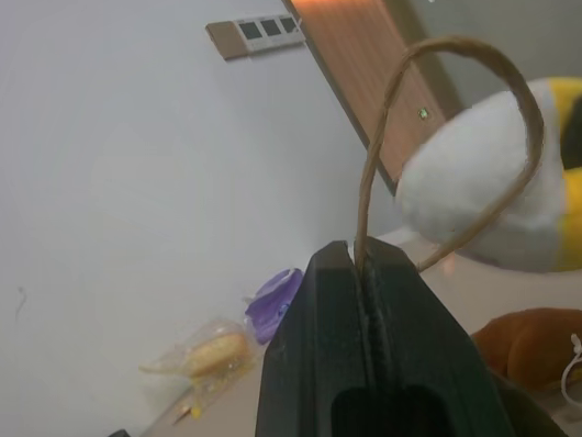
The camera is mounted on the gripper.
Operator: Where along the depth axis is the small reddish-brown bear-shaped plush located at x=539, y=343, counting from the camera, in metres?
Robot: 0.275 m
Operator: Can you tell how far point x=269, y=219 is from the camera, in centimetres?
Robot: 94.8 cm
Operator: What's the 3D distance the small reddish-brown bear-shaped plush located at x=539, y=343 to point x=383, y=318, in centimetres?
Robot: 26.7 cm
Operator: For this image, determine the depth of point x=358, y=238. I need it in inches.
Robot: 3.5 in
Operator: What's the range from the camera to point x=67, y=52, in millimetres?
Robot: 809 mm
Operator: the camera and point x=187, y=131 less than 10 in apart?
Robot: nope
